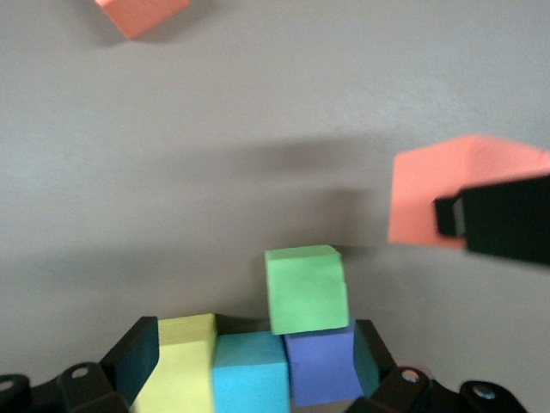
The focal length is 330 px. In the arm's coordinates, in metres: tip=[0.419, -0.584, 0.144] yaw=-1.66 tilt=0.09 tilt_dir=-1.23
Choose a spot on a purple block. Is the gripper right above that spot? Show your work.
Purple block: at (323, 378)
Going straight down, the gripper lands at: (253, 268)
Gap right in the image ≈ 0.054 m
Gap up in the image ≈ -0.079 m
Image right, in the arm's axes = (cos(yaw), sin(yaw)) = (cos(-1.66), sin(-1.66)) = (-0.089, -0.996)
Image up, in the arm's axes = (-sin(yaw), cos(yaw)) = (0.996, -0.089)
Move = gap right × image right + gap up × image up = 0.054 × (-0.089, -0.996) + (-0.079) × (0.996, -0.089) = (-0.083, -0.047) m
New position = tip + move = (0.419, -0.584) + (-0.083, -0.047) = (0.336, -0.631) m
Distance to move = √((-0.083)² + (-0.047)²) = 0.095 m
Lined up (within 0.02 m)? 0.095 ≥ 0.02, so no
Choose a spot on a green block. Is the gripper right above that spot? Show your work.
Green block: at (306, 284)
Going straight down, the gripper lands at: (253, 268)
Gap right in the image ≈ 0.041 m
Gap up in the image ≈ -0.001 m
Image right, in the arm's axes = (cos(yaw), sin(yaw)) = (cos(-1.66), sin(-1.66)) = (-0.089, -0.996)
Image up, in the arm's axes = (-sin(yaw), cos(yaw)) = (0.996, -0.089)
Move = gap right × image right + gap up × image up = 0.041 × (-0.089, -0.996) + (-0.001) × (0.996, -0.089) = (-0.005, -0.041) m
New position = tip + move = (0.419, -0.584) + (-0.005, -0.041) = (0.414, -0.625) m
Distance to move = √((-0.005)² + (-0.041)²) = 0.041 m
Lined up (within 0.02 m)? 0.041 ≥ 0.02, so no
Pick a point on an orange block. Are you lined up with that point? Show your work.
Orange block: at (134, 16)
Going straight down, the gripper lands at: (253, 268)
Gap right in the image ≈ -0.092 m
Gap up in the image ≈ 0.216 m
Image right, in the arm's axes = (cos(yaw), sin(yaw)) = (cos(-1.66), sin(-1.66)) = (-0.089, -0.996)
Image up, in the arm's axes = (-sin(yaw), cos(yaw)) = (0.996, -0.089)
Move = gap right × image right + gap up × image up = -0.092 × (-0.089, -0.996) + 0.216 × (0.996, -0.089) = (0.223, 0.072) m
New position = tip + move = (0.419, -0.584) + (0.223, 0.072) = (0.642, -0.512) m
Distance to move = √(0.223² + 0.072²) = 0.234 m
Lined up (within 0.02 m)? 0.234 ≥ 0.02, so no
